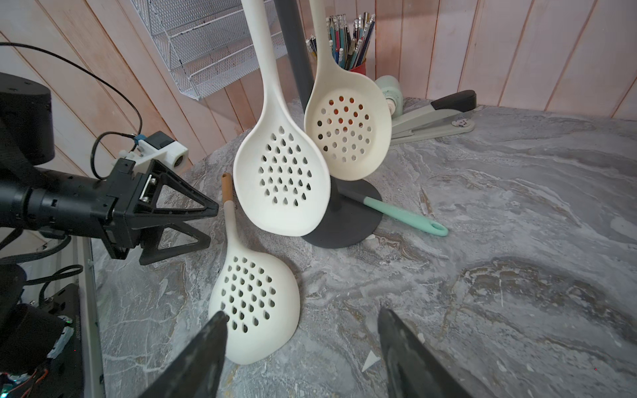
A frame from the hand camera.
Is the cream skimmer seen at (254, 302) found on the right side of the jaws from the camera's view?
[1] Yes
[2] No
2
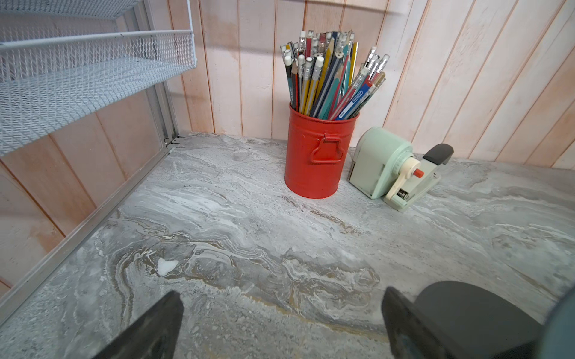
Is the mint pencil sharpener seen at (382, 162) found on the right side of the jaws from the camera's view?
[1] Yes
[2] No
1
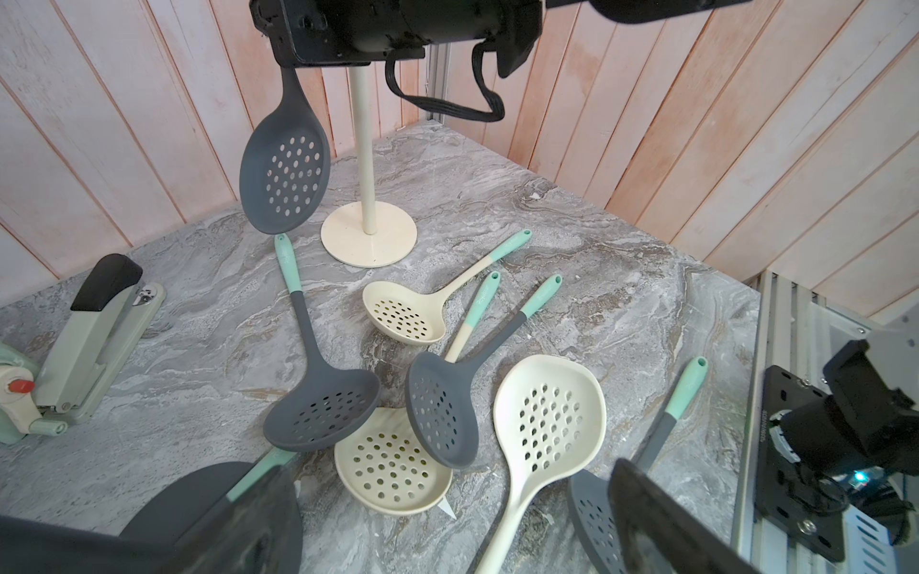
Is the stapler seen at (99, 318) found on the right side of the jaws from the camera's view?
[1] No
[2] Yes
1
